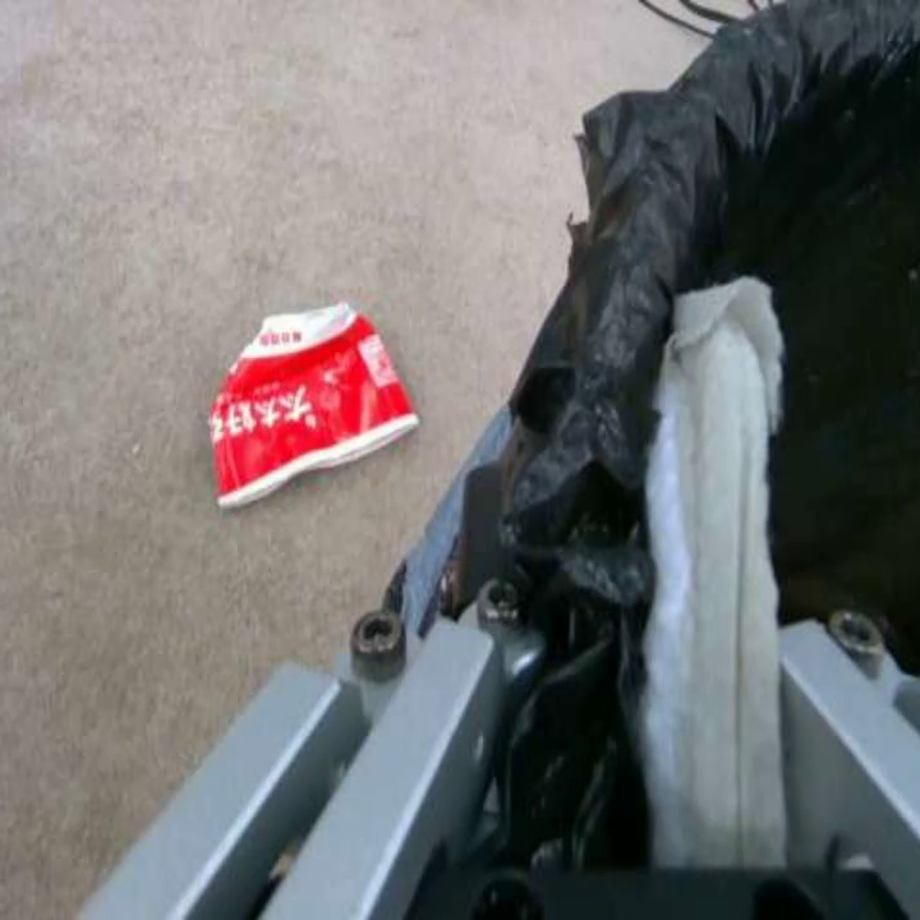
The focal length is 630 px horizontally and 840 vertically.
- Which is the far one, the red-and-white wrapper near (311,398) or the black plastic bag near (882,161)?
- The red-and-white wrapper
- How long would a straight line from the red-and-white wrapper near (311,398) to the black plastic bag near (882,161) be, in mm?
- 430 millimetres
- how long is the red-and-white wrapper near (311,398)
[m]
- 0.145 metres
